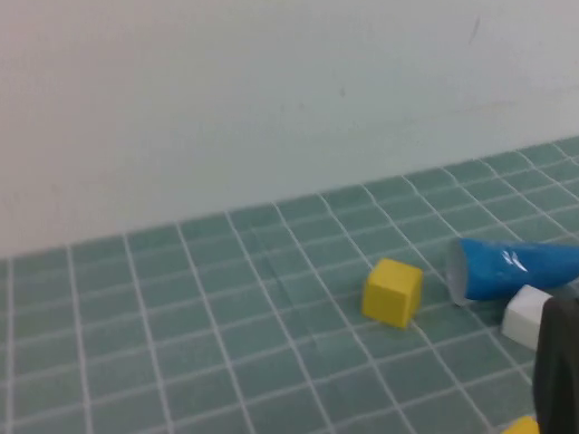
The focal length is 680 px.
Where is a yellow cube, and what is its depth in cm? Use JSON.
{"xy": [393, 286], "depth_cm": 51.6}
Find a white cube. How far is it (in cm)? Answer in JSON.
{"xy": [522, 317], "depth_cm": 50.2}
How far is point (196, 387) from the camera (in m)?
0.47
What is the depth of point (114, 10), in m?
0.54
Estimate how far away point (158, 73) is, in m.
0.58
